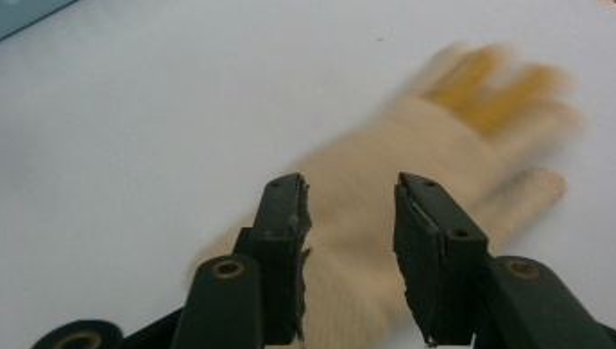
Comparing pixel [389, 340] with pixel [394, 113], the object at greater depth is pixel [394, 113].
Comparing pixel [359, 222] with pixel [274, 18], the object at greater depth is pixel [274, 18].
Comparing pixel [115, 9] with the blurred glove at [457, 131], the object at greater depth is pixel [115, 9].
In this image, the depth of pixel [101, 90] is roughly 233 mm.
